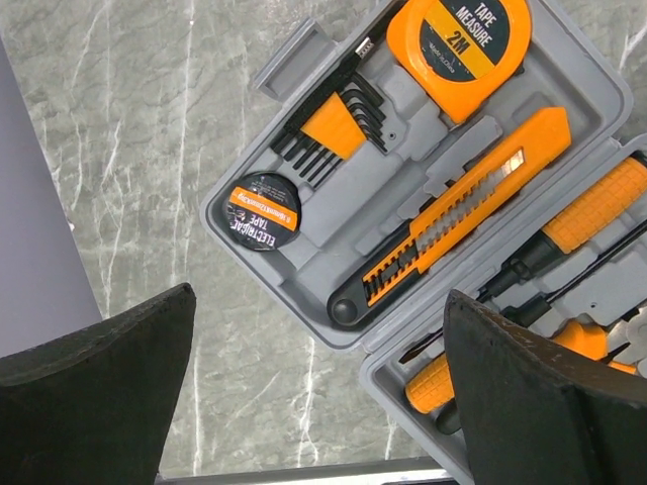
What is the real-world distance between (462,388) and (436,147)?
138 millimetres

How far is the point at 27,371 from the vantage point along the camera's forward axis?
76 millimetres

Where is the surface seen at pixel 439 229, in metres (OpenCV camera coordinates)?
(0.062, -0.007, 0.233)

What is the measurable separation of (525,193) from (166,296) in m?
0.177

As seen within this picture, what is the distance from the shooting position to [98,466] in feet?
0.293

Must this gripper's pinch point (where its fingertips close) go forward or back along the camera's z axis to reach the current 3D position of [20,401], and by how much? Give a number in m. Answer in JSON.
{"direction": "back", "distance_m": 0.082}

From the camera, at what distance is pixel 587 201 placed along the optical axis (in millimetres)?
208

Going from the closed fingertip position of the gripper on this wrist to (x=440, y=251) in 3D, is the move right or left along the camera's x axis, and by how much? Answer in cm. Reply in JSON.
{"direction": "right", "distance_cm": 6.3}

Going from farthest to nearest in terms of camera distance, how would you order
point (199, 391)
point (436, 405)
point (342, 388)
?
point (199, 391) > point (342, 388) > point (436, 405)

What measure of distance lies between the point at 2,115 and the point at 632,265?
38.4cm

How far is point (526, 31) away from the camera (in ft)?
0.642

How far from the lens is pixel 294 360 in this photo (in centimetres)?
28.6

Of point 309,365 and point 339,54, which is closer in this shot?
point 339,54

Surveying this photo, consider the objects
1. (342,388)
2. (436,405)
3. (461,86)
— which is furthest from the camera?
(342,388)

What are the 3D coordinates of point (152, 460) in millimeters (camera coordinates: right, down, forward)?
(-45, 58, 115)

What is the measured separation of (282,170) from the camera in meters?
0.248

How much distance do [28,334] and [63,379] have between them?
25.4 cm

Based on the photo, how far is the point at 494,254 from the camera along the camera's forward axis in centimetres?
22.3

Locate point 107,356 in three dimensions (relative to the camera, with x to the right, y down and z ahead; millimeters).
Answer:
(-45, 24, 92)

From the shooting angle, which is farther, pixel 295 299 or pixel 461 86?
pixel 295 299

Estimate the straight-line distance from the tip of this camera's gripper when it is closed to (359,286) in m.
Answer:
0.098

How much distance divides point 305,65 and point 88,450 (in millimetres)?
186

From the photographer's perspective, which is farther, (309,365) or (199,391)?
(199,391)

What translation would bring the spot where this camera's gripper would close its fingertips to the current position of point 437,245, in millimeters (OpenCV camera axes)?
(62, -17, 79)

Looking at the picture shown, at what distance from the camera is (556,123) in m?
0.203

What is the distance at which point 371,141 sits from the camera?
0.230 meters

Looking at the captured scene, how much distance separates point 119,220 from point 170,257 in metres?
0.041
